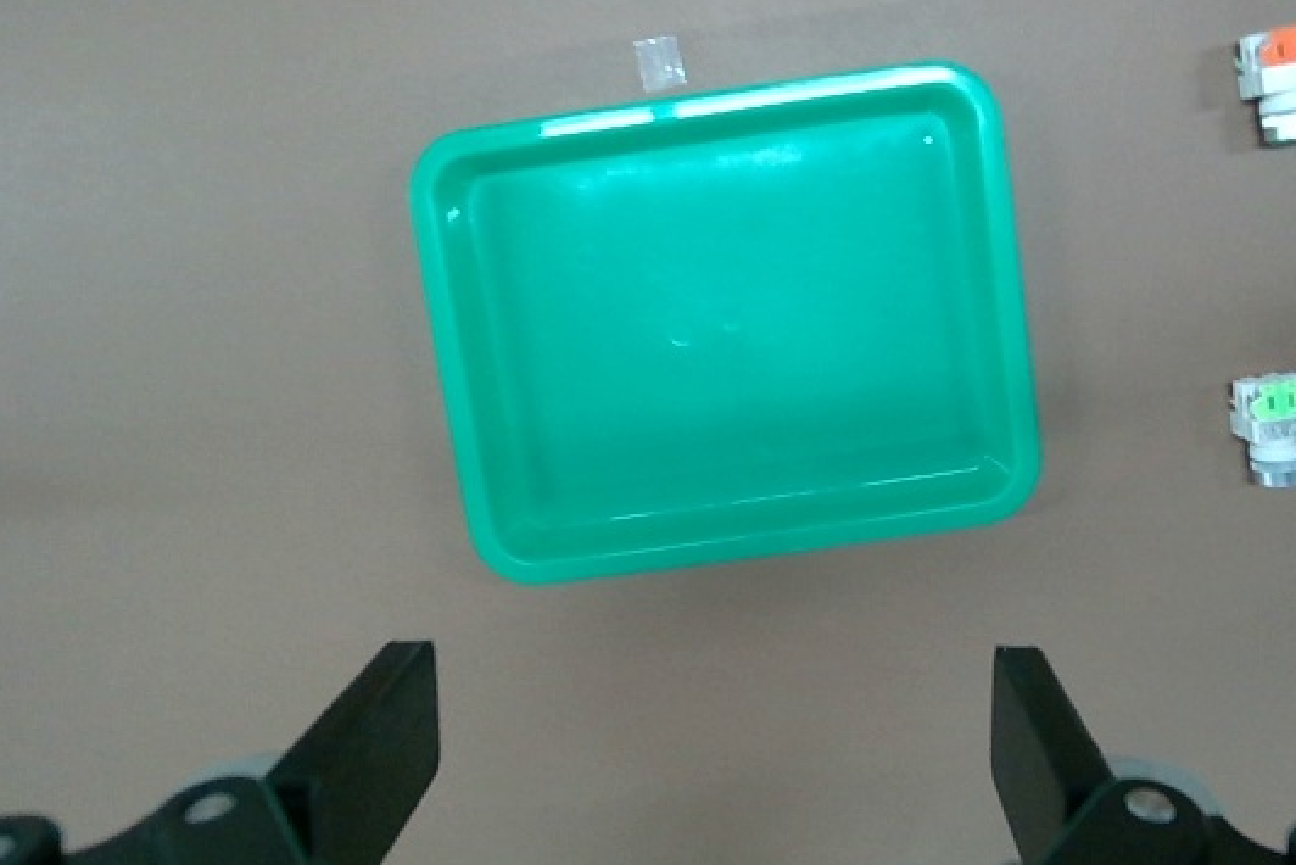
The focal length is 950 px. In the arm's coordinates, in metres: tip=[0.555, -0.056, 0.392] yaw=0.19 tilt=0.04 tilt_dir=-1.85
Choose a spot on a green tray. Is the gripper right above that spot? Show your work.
Green tray: at (729, 313)
Going straight down, the gripper lands at: (772, 332)
Offset right in the image ≈ -0.025 m
Offset up in the image ≈ 0.012 m
Image right, in the arm's axes = (cos(yaw), sin(yaw)) = (cos(0.19), sin(0.19)) = (0.982, 0.189)
Image up, in the arm's axes = (-sin(yaw), cos(yaw)) = (-0.189, 0.982)
Move = offset right * image right + offset up * image up = -0.025 * (0.982, 0.189) + 0.012 * (-0.189, 0.982) = (-0.027, 0.007) m
Goal = tip + move = (0.555, -0.056) + (-0.027, 0.007) = (0.528, -0.049) m
Distance to move = sqrt((-0.027)^2 + 0.007^2) = 0.028 m
Lined up (within 0.02 m)? 0.028 >= 0.02, so no
